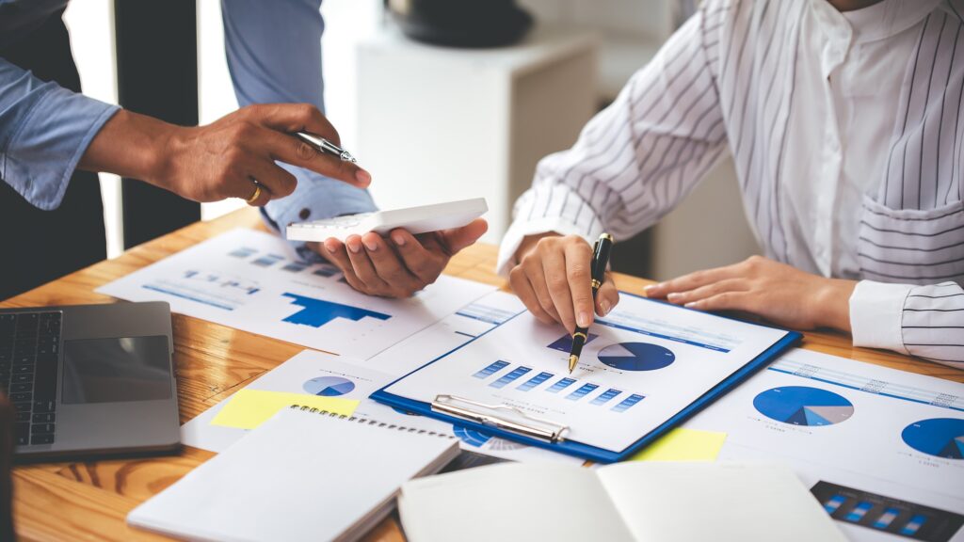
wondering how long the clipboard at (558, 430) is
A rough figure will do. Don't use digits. Thirteen inches.
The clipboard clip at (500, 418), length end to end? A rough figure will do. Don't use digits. Four inches.
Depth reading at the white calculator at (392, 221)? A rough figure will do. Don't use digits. Forty-eight inches.
